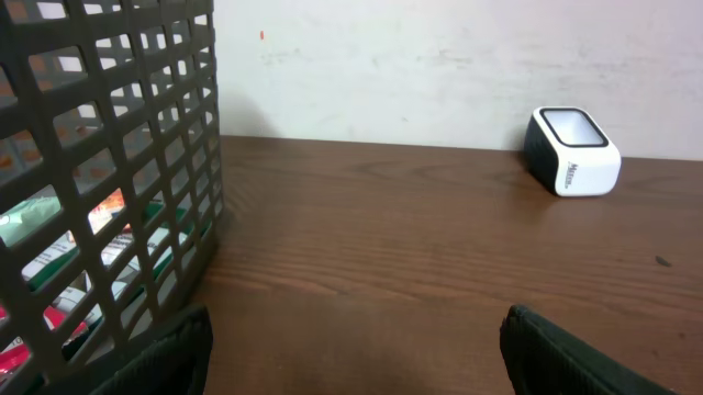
What's the camera's distance to the basket at x=121, y=143, in mm? Reply in plain English. -> Approximately 181 mm.
hmm, the basket at x=121, y=143... left of my hand or right? Reply in plain English. -> Left for the basket at x=121, y=143.
